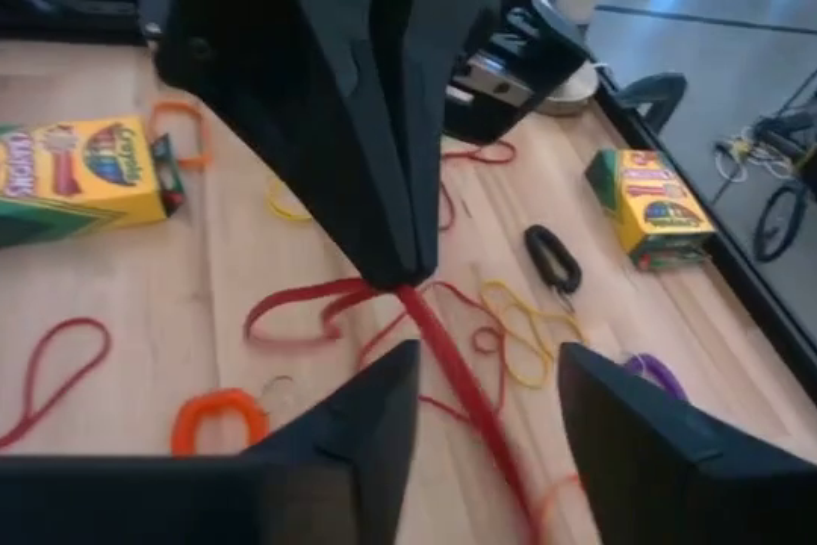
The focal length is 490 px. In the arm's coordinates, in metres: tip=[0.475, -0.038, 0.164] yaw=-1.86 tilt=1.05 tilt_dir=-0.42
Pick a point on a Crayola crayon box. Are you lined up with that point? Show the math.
Crayola crayon box: pixel (68, 182)
Where the gripper would land if lowered vertically: (400, 526)
Offset right in the picture ≈ -0.211 m
Offset up in the picture ≈ 0.165 m
Picture right, in the arm's axes = (cos(yaw), sin(yaw)) = (cos(-1.86), sin(-1.86)) = (-0.285, -0.958)
Picture up, in the arm's axes = (-sin(yaw), cos(yaw)) = (0.958, -0.285)
Move = offset right * picture right + offset up * picture up = -0.211 * (-0.285, -0.958) + 0.165 * (0.958, -0.285) = (0.218, 0.155) m
New position = tip + move = (0.475, -0.038) + (0.218, 0.155) = (0.693, 0.117) m
Length of the move = sqrt(0.218^2 + 0.155^2) = 0.267 m
Lined up (within 0.02 m)? 0.267 >= 0.02, so no
